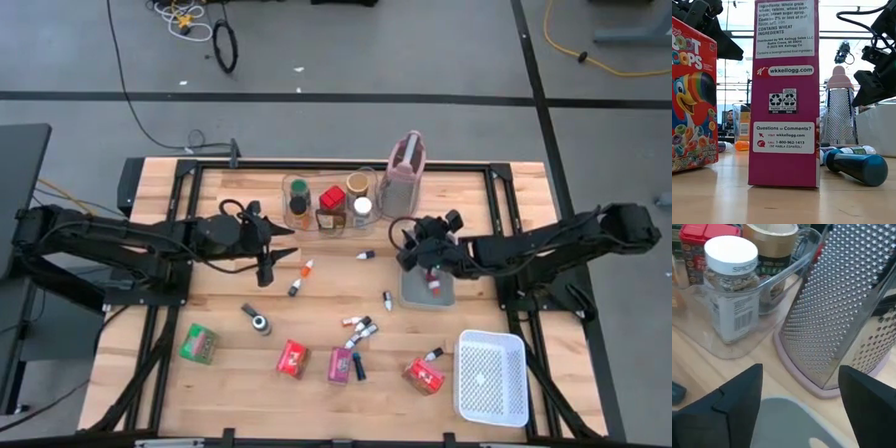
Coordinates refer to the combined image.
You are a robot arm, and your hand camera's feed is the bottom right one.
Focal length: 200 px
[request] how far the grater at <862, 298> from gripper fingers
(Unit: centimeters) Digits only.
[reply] 6.8
